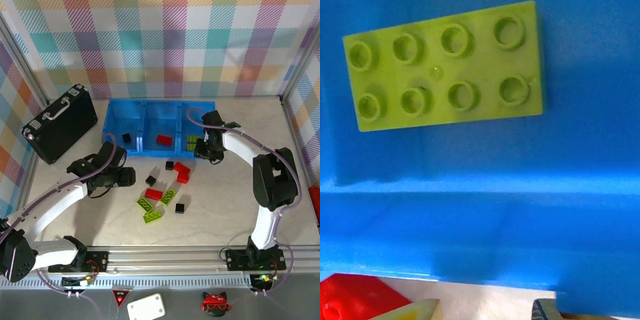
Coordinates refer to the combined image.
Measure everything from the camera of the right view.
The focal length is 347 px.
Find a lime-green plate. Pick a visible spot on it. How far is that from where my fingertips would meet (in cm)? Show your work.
Where the fingertips would meet: pixel (487, 318), depth ≈ 9.3 cm
Lime-green plate: pixel (444, 65), depth ≈ 10.9 cm
Ahead = object depth - fingertip depth = 10.9 - 9.3 = 1.6 cm
Right of the fingertips ≈ -1.3 cm
Down from the fingertips ≈ -7.4 cm
Total distance = √(ahead² + right² + down²) = √(1.6² + (-1.3)² + (-7.4)²) = 7.7 cm
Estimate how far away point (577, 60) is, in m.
0.114
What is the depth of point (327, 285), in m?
0.146
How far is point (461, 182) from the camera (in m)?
0.130
